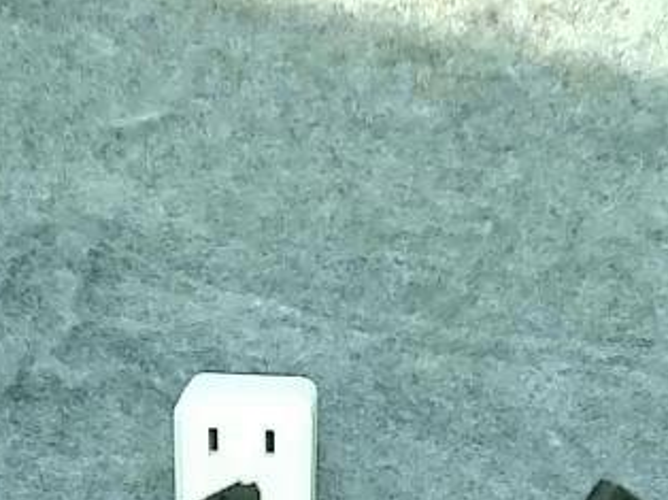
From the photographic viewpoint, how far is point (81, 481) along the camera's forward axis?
22.5cm

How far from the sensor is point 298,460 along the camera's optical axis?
20.2 centimetres

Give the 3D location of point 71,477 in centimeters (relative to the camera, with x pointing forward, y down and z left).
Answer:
(22.5, 5.4, 6.3)

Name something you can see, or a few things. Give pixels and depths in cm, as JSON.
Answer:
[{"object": "outlet", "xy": [258, 445], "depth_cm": 20.1}]

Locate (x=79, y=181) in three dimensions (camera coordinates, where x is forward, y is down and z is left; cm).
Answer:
(21.8, -1.5, 5.7)

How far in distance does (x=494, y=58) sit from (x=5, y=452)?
14.5cm

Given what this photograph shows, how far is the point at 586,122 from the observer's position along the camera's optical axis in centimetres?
21.6

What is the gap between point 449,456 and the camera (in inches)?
8.74

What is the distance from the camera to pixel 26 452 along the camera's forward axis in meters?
0.224

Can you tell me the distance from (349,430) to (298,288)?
3.6 cm

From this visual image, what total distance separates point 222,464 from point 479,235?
77mm

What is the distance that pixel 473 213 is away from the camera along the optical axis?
0.217 m

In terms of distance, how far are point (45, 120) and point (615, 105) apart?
12.6cm

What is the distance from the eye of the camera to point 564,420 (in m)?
0.221

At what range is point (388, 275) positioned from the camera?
0.219 m
